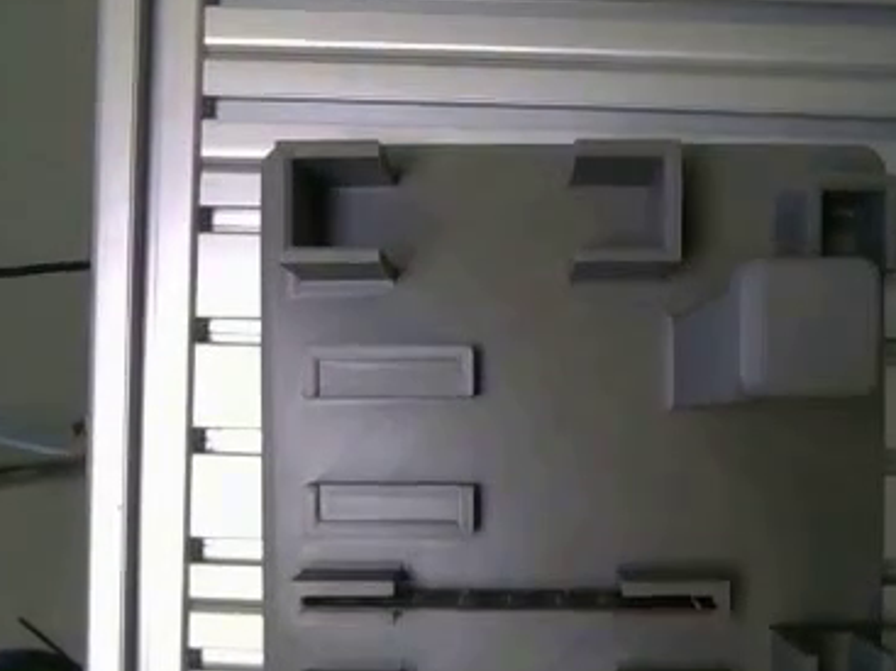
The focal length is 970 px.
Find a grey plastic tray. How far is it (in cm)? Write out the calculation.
Position in the image: (574, 459)
Endpoints: (264, 440), (882, 440)
Span in pixels = 882 - 264 = 618 px
Physical span ≈ 21.5 cm
Depth = focal length × physical span / span in pixels = 970 × 21.5 / 618 = 33.7 cm
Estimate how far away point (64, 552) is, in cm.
115.1
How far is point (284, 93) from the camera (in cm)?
34.3
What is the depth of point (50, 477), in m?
0.703
